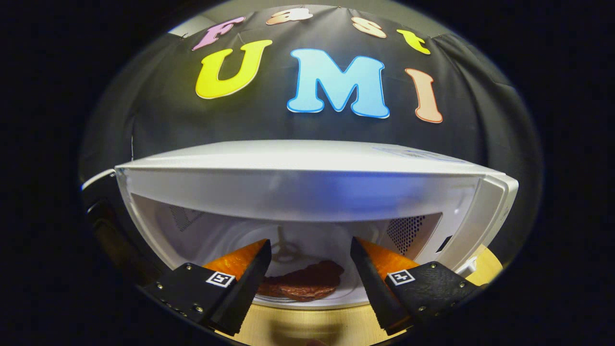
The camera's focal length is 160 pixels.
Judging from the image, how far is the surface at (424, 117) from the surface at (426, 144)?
4.7 in.
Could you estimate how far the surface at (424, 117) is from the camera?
16.9 in.
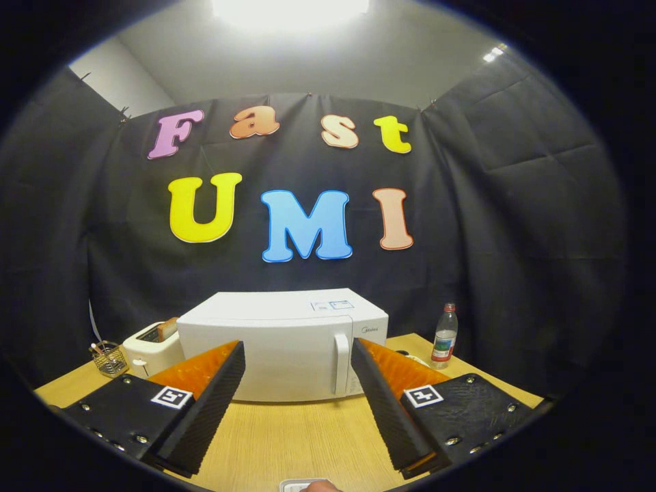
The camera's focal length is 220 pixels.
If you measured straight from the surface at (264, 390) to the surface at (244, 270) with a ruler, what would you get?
20.4 in.
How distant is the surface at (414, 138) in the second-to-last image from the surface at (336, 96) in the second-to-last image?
12.5 in.
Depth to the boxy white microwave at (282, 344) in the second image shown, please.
13.4 in.
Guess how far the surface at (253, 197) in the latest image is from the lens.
31.3 in.
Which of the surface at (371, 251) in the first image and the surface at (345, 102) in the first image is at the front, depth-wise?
The surface at (371, 251) in the first image.
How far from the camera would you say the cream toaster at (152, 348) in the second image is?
12.2 in.
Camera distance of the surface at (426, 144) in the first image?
17.9 in.
